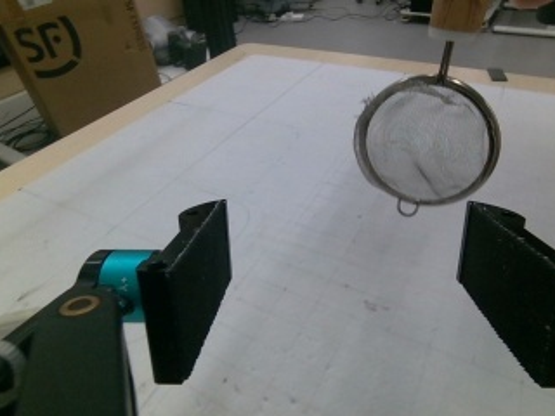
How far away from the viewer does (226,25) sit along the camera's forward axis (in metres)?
1.318

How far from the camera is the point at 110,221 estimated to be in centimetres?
32.3

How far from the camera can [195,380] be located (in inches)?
8.23

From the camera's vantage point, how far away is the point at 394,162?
0.601 ft

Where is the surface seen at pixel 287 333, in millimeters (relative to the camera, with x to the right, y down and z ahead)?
(6, 75, 225)

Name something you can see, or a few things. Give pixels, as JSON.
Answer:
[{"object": "round wire-mesh strainer", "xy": [427, 144]}]

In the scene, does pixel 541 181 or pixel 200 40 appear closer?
pixel 541 181

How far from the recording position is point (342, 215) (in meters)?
0.300

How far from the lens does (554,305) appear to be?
0.213 feet

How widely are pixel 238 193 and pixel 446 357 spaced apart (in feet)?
0.685

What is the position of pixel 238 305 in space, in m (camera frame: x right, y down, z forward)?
(-0.024, 0.063, 0.244)

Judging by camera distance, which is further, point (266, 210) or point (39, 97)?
point (39, 97)

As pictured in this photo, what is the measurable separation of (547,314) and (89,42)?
187.4 centimetres

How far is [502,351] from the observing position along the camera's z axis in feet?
0.657

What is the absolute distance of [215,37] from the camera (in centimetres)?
134.0

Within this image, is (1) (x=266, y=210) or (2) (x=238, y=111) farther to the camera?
(2) (x=238, y=111)

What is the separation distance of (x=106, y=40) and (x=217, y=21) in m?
0.616

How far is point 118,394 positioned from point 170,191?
311mm
